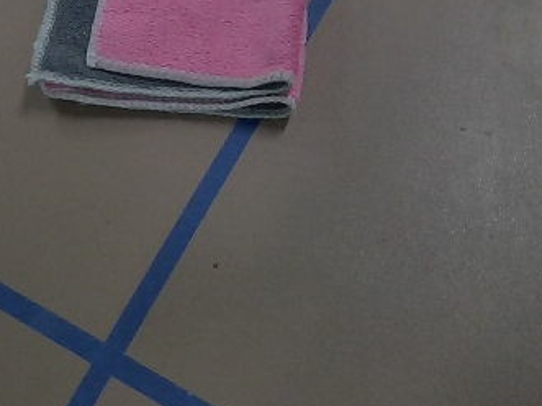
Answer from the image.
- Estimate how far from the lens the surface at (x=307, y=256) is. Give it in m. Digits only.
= 0.335
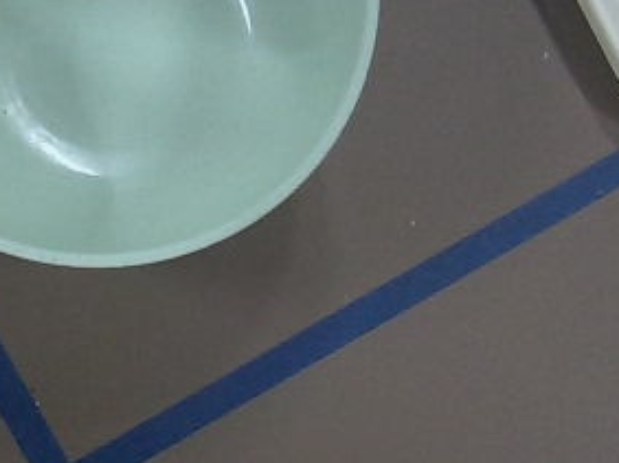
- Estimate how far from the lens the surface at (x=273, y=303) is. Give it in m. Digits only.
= 0.294
